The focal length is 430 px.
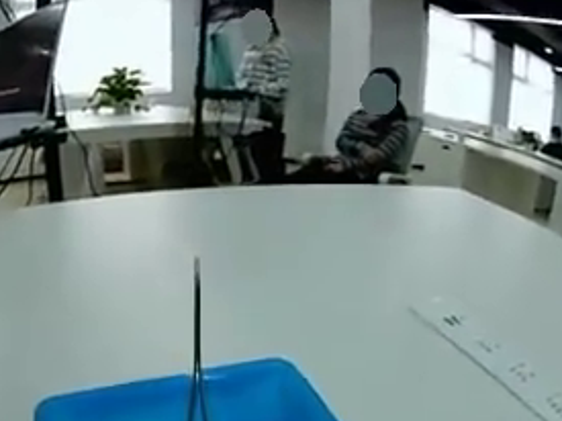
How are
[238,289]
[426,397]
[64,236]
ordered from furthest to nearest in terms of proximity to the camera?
[64,236], [238,289], [426,397]

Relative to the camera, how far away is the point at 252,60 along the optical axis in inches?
75.48

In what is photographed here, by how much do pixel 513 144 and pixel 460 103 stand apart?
2.800 ft

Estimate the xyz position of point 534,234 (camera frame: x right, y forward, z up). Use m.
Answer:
(0.498, 0.745, -0.013)

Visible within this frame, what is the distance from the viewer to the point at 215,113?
2.156 metres

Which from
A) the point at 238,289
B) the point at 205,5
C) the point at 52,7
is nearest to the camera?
the point at 238,289

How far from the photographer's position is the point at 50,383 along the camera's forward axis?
0.745 ft

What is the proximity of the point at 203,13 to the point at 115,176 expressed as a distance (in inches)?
83.74

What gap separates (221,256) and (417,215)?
0.397 m

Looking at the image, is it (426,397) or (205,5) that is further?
(205,5)

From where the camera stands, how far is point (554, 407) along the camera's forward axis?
255 millimetres

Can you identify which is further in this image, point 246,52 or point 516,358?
point 246,52

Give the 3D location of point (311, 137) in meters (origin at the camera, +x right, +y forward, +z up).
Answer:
(0.353, 4.792, 0.817)

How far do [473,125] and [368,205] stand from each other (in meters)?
5.330

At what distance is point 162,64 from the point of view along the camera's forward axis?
4.088 metres

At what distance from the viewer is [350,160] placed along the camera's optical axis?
2170 mm

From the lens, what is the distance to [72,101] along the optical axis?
3779 millimetres

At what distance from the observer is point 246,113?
222.9cm

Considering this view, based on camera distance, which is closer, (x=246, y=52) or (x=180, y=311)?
(x=180, y=311)

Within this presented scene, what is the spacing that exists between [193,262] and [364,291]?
0.566ft

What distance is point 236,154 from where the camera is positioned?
2328mm

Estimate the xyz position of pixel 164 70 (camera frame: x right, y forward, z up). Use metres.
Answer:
(-1.094, 4.115, 1.460)

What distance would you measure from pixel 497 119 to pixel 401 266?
606.3 cm
